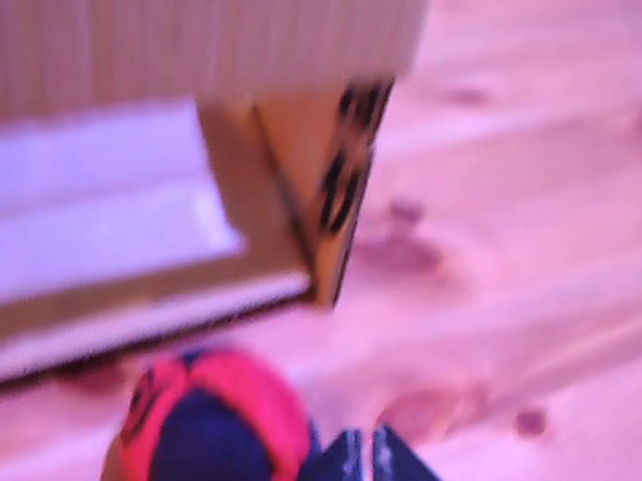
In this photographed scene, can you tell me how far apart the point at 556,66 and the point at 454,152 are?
11.7 cm

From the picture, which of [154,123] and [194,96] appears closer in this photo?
[194,96]

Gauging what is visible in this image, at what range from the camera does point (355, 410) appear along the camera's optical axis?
274 mm

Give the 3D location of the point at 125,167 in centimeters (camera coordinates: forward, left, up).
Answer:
(28.8, 6.8, 2.5)

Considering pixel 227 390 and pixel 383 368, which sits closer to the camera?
pixel 227 390

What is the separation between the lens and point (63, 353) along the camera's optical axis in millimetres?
262

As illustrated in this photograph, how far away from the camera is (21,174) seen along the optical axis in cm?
27.2

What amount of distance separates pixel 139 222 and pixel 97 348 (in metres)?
0.046

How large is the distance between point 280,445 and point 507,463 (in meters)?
0.092

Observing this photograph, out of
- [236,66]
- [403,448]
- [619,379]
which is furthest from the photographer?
[619,379]

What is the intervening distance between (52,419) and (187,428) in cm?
6.5

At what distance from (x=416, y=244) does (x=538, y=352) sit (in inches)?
2.64

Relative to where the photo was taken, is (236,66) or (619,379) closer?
(236,66)

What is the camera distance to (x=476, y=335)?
0.308 metres

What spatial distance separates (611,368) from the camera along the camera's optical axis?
307mm

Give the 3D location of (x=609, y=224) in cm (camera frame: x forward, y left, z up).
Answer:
(37.2, -13.0, 0.7)

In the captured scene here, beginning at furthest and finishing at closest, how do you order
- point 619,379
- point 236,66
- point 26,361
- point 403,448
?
point 619,379
point 26,361
point 236,66
point 403,448

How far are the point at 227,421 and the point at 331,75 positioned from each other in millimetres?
96

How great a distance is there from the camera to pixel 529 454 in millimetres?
273

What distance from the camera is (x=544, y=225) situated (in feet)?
1.190

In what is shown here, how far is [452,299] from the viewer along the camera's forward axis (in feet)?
1.051

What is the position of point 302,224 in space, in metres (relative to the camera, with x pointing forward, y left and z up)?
(0.301, 0.007, 0.006)

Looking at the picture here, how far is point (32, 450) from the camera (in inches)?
9.66
